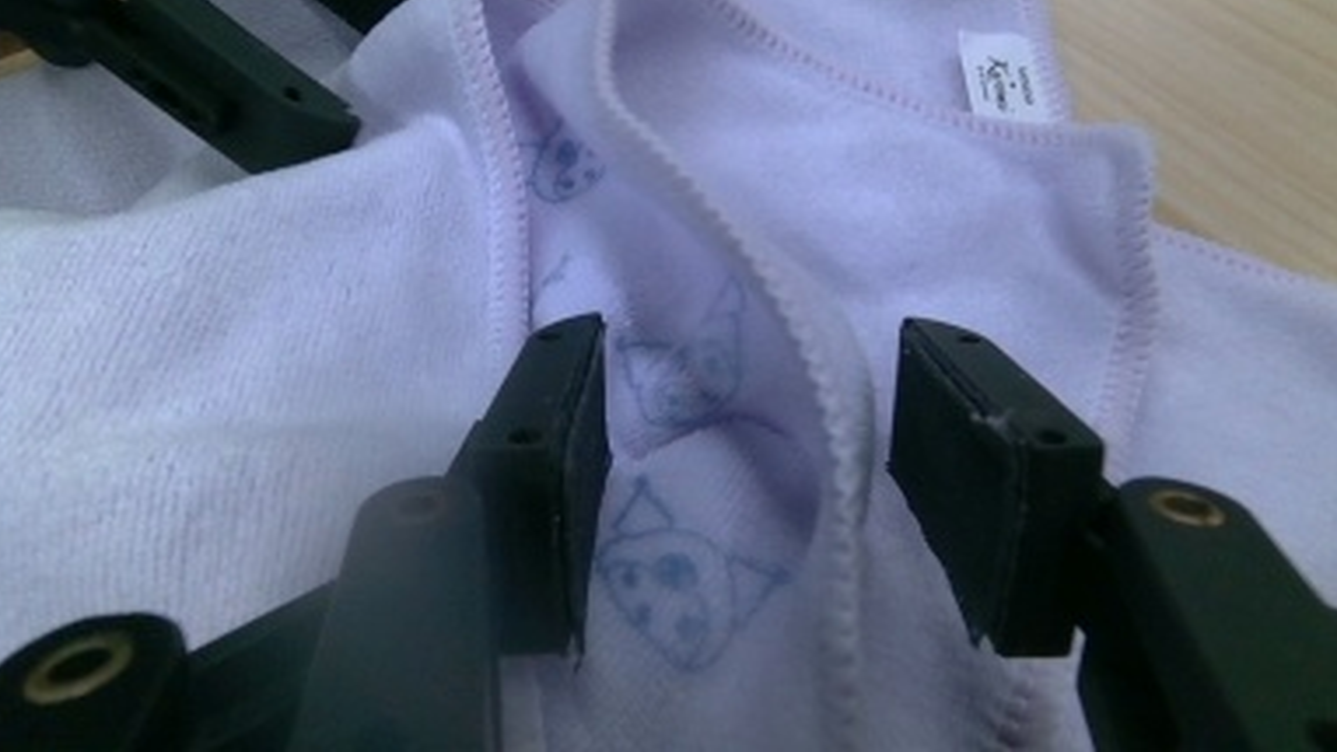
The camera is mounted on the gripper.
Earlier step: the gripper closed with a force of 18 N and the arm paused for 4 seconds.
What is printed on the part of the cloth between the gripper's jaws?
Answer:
It has simple blue outline drawings that look like cartoon animal faces with pointed ears.
Tell me how wide the small white label at (1002, 78) is. Use a full sentence.
Answer:
Side to side, the width of the small white label at (1002, 78) is about 17mm.
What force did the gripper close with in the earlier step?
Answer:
The gripper closed with a force of 18 N.
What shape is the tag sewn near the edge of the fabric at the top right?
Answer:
The tag is roughly rectangular.
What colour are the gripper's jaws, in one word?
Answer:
Black
